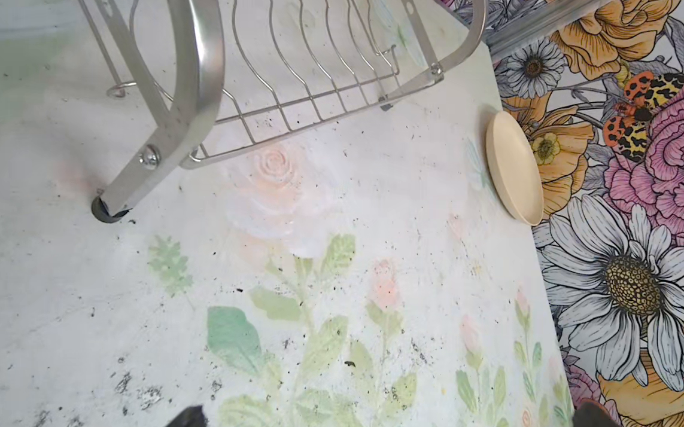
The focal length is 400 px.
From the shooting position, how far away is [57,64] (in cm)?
24.6

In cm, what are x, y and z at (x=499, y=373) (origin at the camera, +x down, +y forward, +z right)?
(19.3, 50.6, 20.5)

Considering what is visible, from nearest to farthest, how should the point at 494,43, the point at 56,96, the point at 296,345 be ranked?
the point at 56,96, the point at 296,345, the point at 494,43

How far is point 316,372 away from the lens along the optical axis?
0.315 metres

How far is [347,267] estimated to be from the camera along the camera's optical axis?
1.188ft

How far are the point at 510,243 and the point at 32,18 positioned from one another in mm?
611

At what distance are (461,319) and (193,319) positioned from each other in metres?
0.320

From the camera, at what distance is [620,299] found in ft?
2.231

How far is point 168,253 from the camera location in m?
0.263

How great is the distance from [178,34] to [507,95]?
2.758ft

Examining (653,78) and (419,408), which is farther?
(653,78)

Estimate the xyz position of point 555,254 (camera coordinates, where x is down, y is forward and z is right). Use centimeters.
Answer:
(7.6, 76.3, 43.0)

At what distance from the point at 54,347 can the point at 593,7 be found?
909 millimetres

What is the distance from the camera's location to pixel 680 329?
616mm

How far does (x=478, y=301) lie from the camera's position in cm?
51.4

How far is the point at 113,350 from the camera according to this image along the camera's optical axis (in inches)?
9.10

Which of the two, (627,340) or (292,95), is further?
(627,340)

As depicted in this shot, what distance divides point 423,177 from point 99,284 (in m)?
0.352

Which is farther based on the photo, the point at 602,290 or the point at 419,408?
the point at 602,290

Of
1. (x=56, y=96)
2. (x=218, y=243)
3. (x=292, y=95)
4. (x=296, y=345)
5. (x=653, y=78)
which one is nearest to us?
(x=56, y=96)

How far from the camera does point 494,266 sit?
570 mm

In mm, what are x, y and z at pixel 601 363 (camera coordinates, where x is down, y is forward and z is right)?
(260, 700, 482)

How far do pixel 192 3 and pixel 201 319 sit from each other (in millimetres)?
184
